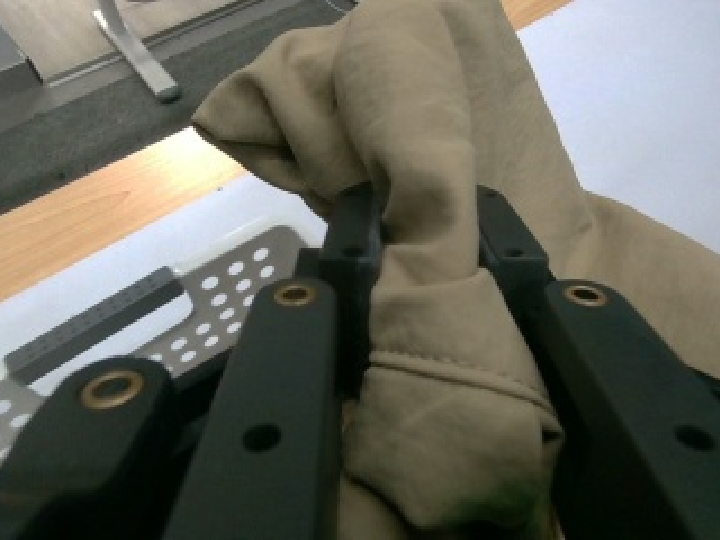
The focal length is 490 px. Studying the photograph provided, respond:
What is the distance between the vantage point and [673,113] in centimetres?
42.6

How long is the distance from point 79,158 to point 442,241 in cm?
146.6

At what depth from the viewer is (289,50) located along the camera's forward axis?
12.1cm

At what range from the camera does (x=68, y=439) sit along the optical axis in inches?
2.16

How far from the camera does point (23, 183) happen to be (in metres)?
1.26

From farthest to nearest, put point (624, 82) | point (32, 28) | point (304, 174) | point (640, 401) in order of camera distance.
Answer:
point (32, 28) → point (624, 82) → point (304, 174) → point (640, 401)

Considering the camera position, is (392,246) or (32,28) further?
(32,28)

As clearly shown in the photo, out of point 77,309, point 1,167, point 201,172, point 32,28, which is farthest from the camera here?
point 32,28

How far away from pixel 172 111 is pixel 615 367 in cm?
154.7

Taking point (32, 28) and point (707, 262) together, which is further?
point (32, 28)

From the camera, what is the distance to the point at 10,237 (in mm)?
379

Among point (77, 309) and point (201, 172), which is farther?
point (201, 172)

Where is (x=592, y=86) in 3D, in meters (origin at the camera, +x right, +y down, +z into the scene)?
(0.219, -0.172, 0.446)

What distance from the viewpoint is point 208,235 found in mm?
349

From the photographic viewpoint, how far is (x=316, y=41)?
0.12 metres

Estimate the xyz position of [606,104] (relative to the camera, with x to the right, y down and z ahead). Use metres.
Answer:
(0.225, -0.151, 0.433)

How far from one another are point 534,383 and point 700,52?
57.1 cm

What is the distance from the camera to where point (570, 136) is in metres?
0.41

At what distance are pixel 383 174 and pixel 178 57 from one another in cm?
170.6

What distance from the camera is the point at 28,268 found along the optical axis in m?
0.36

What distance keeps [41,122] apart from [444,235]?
5.373 ft

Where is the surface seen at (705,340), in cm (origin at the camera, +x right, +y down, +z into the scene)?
(9.6, 2.0, 13.1)

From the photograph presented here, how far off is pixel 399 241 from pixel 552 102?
40.5 centimetres
